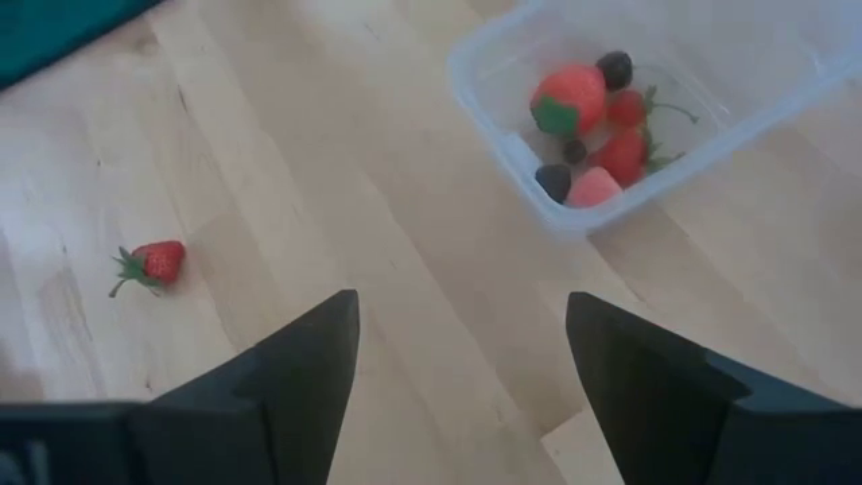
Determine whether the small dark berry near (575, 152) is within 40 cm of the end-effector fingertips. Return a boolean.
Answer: true
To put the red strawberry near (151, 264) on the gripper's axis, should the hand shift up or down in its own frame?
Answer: down
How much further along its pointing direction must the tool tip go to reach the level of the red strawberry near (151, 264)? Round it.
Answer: about 0.18 m
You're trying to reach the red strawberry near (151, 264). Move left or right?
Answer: left
